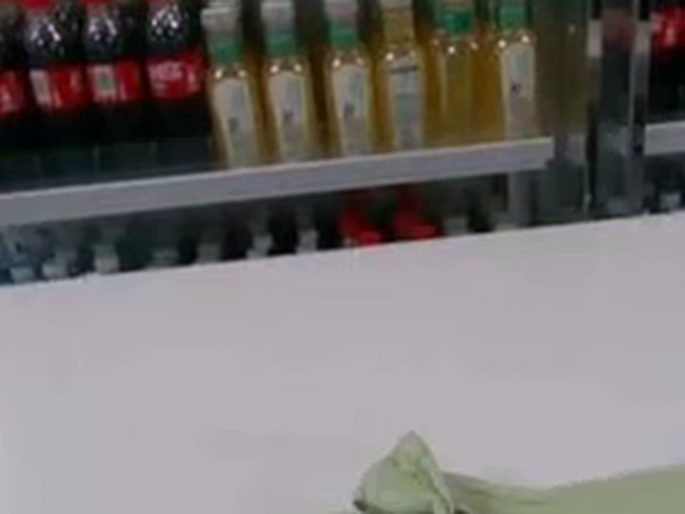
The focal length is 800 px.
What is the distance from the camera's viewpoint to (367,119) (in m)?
1.04

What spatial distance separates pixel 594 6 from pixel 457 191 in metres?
0.41

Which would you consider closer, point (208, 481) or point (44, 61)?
point (208, 481)

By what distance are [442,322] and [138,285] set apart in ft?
0.65

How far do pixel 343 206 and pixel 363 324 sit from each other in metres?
0.78

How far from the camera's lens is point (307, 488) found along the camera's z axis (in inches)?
11.82

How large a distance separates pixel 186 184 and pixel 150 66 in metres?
0.14

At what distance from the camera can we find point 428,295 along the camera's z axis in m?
0.45

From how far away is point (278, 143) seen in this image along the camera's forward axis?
3.429ft

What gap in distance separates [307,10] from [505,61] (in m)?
0.26

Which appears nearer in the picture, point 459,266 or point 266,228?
point 459,266

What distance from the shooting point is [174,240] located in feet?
4.17

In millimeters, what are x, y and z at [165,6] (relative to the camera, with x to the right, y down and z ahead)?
(-207, -293, 993)

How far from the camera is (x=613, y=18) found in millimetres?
902

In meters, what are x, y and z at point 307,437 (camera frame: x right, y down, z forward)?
(-0.015, 0.077, 0.334)

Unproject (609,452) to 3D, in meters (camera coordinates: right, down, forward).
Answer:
(0.105, 0.077, 0.301)

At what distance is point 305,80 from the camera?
3.349 feet

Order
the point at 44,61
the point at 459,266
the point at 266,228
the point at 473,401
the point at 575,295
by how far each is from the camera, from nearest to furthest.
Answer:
the point at 473,401, the point at 575,295, the point at 459,266, the point at 44,61, the point at 266,228

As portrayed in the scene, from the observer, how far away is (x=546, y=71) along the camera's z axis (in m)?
1.03

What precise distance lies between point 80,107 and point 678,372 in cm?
84.5

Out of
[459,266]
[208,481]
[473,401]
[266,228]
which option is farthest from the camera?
[266,228]

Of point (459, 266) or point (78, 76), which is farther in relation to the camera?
point (78, 76)

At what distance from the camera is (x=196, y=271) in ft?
1.69
